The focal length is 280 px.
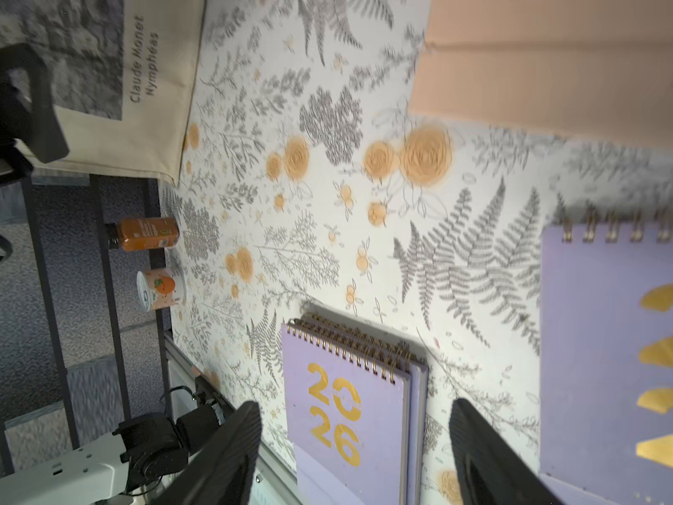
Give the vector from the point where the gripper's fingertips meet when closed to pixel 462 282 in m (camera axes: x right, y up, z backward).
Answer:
(0.082, 0.032, -0.097)

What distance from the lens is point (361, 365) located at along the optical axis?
0.770 ft

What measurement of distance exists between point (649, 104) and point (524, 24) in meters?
0.072

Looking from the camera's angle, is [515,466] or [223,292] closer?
[515,466]

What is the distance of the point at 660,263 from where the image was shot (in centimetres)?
11.6

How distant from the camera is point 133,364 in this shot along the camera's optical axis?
0.700 meters

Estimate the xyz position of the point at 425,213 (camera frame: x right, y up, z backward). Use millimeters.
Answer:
(66, 27, -205)

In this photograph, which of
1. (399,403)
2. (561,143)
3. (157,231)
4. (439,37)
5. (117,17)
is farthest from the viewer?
(157,231)

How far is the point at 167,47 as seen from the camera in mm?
409

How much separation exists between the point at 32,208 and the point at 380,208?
0.661m

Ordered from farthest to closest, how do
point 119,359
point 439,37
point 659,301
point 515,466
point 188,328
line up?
1. point 119,359
2. point 188,328
3. point 439,37
4. point 659,301
5. point 515,466

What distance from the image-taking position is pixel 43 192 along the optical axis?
21.49 inches

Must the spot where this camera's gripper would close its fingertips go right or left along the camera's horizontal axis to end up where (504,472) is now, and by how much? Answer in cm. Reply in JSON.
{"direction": "right", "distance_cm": 3.2}

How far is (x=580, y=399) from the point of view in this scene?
0.145 m

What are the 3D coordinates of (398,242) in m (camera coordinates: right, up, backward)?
(0.051, 0.007, -0.224)

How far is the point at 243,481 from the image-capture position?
0.086 metres

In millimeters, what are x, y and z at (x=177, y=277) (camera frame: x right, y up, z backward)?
(-312, -47, -575)

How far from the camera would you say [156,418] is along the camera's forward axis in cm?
46.4

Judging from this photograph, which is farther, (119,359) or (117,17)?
(119,359)

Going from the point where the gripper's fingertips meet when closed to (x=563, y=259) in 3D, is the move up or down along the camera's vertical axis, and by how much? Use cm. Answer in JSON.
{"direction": "up", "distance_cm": 4.8}

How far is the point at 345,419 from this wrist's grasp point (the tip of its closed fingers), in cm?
19.1

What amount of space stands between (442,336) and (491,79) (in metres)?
0.161

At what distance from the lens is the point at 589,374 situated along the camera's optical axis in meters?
0.139

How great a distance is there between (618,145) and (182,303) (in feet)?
2.213

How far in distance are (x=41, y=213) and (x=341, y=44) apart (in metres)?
0.635

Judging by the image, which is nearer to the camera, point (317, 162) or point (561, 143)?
point (561, 143)

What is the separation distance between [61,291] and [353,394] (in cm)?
65.2
